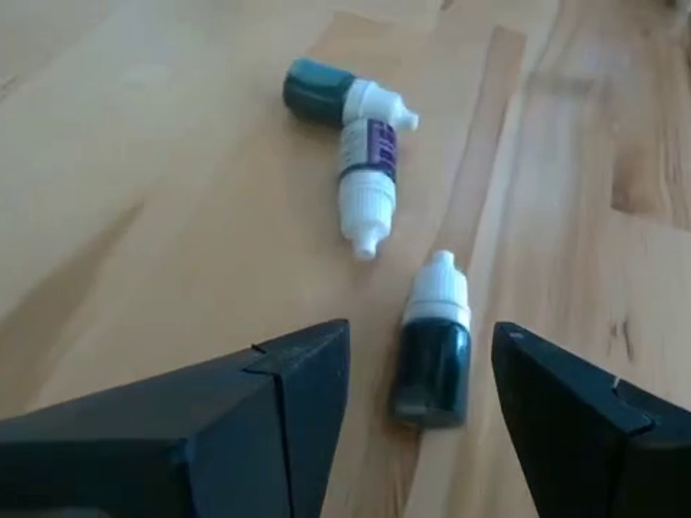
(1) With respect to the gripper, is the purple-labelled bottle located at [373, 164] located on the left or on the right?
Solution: left
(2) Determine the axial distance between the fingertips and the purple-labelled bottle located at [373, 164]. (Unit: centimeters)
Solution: 4.6
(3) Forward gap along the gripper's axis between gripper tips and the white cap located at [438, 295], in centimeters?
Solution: 1.4
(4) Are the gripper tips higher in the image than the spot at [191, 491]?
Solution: yes
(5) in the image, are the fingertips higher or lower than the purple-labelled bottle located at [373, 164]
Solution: lower
